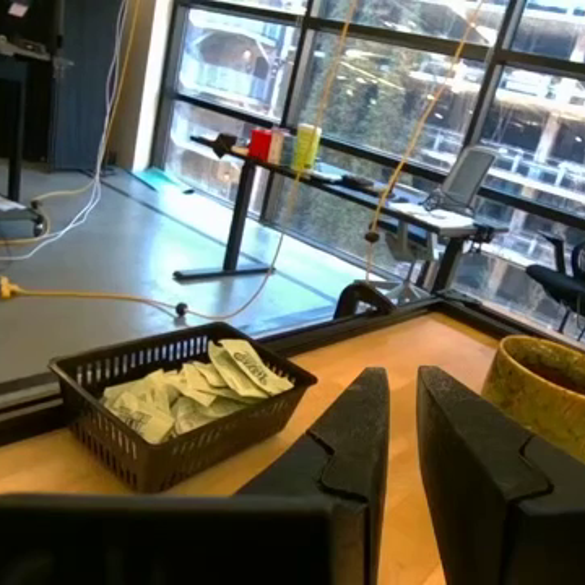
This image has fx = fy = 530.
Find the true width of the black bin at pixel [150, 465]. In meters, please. Just about 0.169 m.
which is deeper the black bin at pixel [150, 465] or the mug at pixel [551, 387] Looks like the mug.
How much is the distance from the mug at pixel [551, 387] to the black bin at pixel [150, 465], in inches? Estimated: 10.4 in.
